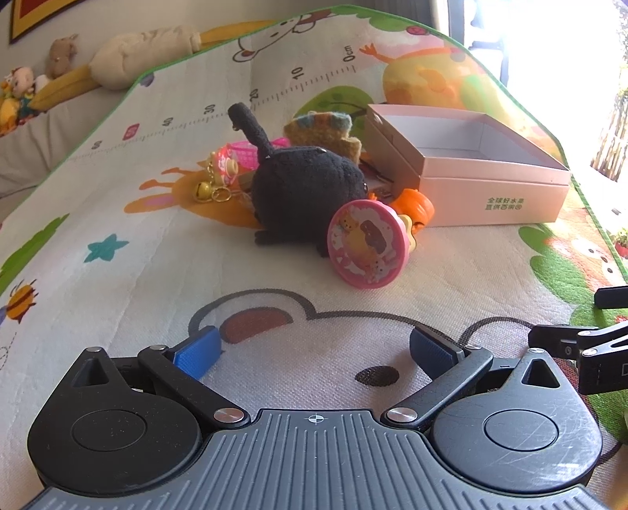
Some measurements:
What's the length of the vector from the point at (147, 229) to the play mat at (118, 298) in cm? Format: JSON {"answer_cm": 9.6}
Has the play mat at (118, 298) got more than 9 centimeters of space between it and the camera? Format: JSON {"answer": true}
How far is the point at (457, 269) from me, looking through this camera in cm? Format: JSON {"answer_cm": 20.5}
How far is the point at (446, 379) from me, looking through this camera in cm? Format: JSON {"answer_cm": 7.2}
